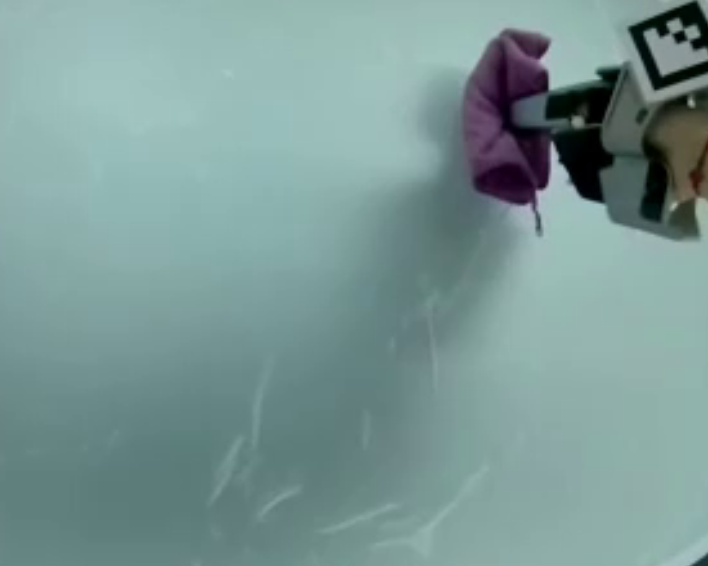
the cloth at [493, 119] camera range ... 13 inches
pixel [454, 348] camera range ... 12 inches
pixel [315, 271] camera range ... 10 inches
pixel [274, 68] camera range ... 11 inches
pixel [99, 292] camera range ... 8 inches
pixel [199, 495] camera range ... 8 inches
